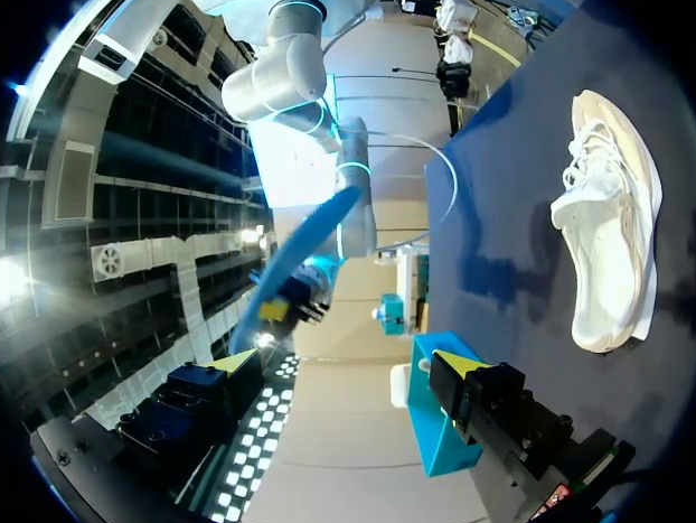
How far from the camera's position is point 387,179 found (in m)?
2.089

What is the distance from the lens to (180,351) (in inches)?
144.05

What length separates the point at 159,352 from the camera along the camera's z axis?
10.421 feet

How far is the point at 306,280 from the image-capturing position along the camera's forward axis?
0.421 metres

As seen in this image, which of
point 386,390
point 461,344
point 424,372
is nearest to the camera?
point 461,344

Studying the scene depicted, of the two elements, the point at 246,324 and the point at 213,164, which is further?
the point at 213,164

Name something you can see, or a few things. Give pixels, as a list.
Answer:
- insole [299, 253]

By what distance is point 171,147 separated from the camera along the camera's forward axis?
129.10 inches

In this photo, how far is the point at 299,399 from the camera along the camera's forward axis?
235.0 centimetres

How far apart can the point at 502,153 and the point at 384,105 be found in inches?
74.62

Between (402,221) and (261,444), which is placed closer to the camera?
(402,221)

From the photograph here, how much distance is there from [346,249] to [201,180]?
17.926 ft

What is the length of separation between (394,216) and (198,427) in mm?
2268

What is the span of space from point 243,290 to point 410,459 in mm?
5735

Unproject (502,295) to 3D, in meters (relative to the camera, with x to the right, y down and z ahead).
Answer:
(0.342, 0.073, 0.438)

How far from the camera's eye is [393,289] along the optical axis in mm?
2486

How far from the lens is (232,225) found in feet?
18.150

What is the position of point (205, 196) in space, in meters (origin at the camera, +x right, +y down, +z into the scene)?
(-3.242, -1.487, 4.546)
